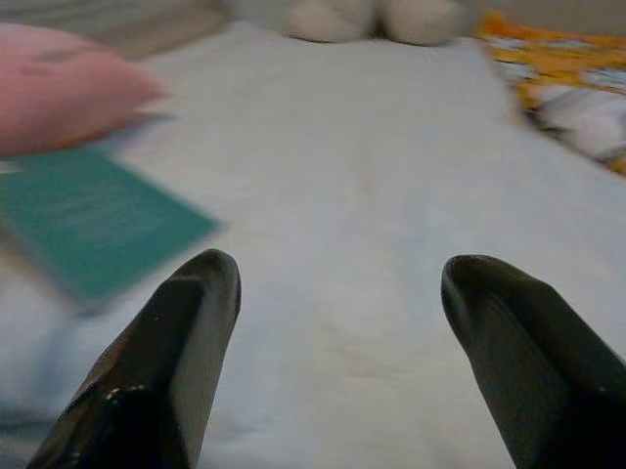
* **depth at the spot at column 293, row 358:** 286mm
* **sensor-to-spot at column 229, row 329 distance:** 98mm
* **the spot at column 505, row 209 depth (from camera):** 415mm
* **the spot at column 229, row 329 to the spot at column 60, row 199 dist:** 389mm
* **the spot at column 60, row 199 depth from viewpoint:** 403mm
